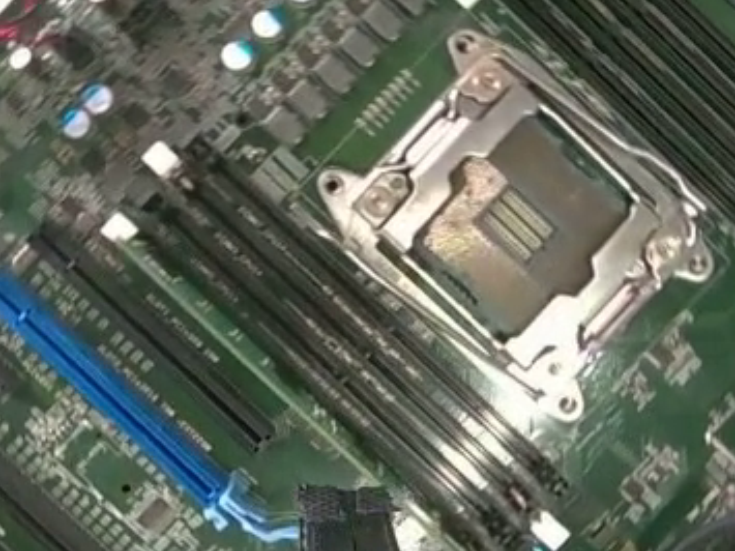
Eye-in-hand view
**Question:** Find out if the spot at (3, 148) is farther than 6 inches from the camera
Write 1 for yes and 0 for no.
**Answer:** 1

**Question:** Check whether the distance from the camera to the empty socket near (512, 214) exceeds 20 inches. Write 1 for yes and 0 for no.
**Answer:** 0

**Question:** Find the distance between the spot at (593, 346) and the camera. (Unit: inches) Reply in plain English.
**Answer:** Measured from the camera, the spot at (593, 346) is 9.7 inches away.

